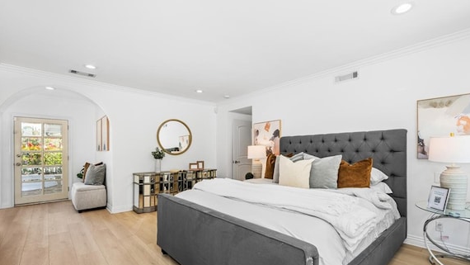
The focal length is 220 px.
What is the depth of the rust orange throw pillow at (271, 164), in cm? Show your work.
Endpoints: (272, 153), (267, 179)
Actual size ~ 40.9 cm
Apparent size = sqrt((272 - 267)**2 + (179 - 153)**2) = 26 px
Distance from the camera = focal length * actual size / apparent size = 220 * 40.9 / 26 = 346.1 cm
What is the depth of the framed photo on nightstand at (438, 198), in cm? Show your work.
Endpoints: (441, 186), (435, 210)
Actual size ~ 22.3 cm
Apparent size = sqrt((441 - 435)**2 + (210 - 186)**2) = 25 px
Distance from the camera = focal length * actual size / apparent size = 220 * 22.3 / 25 = 196.2 cm
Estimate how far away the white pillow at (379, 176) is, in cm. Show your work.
Endpoints: (373, 167), (373, 185)
Actual size ~ 22.2 cm
Apparent size = 185 - 167 = 18 px
Distance from the camera = focal length * actual size / apparent size = 220 * 22.2 / 18 = 271.3 cm
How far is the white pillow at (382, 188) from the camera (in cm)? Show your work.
Endpoints: (371, 186), (392, 192)
Actual size ~ 26.2 cm
Apparent size = sqrt((392 - 371)**2 + (192 - 186)**2) = 22 px
Distance from the camera = focal length * actual size / apparent size = 220 * 26.2 / 22 = 262.0 cm
